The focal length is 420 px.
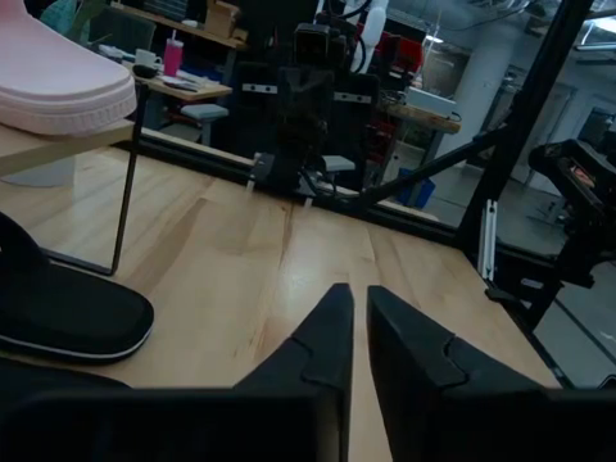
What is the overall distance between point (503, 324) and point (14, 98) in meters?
0.571

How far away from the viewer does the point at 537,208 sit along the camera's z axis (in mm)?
5281

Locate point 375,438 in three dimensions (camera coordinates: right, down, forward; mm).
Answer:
(51, 156, 309)

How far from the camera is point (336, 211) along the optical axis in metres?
0.775

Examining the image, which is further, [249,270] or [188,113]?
[188,113]

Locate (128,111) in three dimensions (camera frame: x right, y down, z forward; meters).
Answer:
(-0.121, -0.081, 0.284)

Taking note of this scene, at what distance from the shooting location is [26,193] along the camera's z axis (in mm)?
492

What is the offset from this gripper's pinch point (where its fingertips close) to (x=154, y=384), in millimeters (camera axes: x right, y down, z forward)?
(-122, 89, 187)

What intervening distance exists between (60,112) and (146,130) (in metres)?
0.653

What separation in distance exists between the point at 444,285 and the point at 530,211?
5.372 meters

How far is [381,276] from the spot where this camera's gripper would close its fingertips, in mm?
477

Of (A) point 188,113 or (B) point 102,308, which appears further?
(A) point 188,113

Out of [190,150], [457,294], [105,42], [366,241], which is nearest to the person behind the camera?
[457,294]

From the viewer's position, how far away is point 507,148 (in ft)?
2.368

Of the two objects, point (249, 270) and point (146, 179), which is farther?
point (146, 179)

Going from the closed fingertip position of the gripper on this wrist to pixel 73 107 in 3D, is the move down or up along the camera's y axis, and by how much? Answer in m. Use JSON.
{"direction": "up", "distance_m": 0.093}

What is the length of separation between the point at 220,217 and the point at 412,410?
0.544 m

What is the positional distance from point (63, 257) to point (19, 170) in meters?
0.189

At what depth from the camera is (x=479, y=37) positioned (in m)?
4.618

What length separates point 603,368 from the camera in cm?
252.8

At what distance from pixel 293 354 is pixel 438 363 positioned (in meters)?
0.023

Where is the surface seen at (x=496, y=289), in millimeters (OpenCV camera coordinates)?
(296, 92, 641)

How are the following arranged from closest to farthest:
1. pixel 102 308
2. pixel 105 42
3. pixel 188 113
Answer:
pixel 102 308 < pixel 188 113 < pixel 105 42

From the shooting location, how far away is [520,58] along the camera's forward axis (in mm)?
4585

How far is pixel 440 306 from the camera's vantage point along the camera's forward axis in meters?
0.546

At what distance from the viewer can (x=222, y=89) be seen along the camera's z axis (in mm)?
2293

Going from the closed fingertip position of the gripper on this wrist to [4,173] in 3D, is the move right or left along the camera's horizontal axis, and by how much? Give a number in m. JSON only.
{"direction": "left", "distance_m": 0.176}
